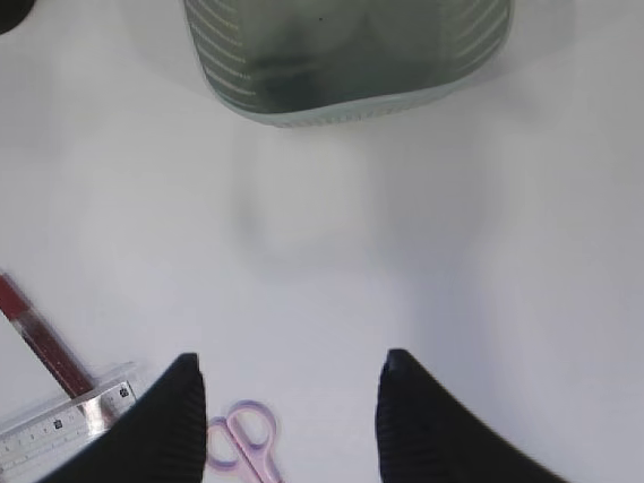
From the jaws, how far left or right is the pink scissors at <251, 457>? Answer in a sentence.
The left/right gap between the gripper fingers and the pink scissors at <251, 457> measures 21 mm left.
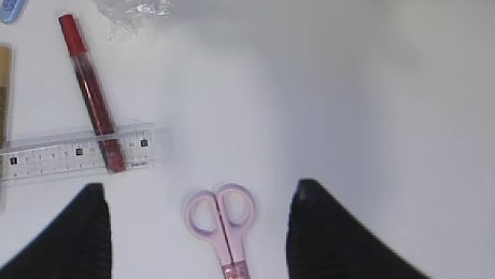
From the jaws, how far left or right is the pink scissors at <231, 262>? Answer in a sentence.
The left/right gap between the gripper fingers and the pink scissors at <231, 262> measures 30 mm right.
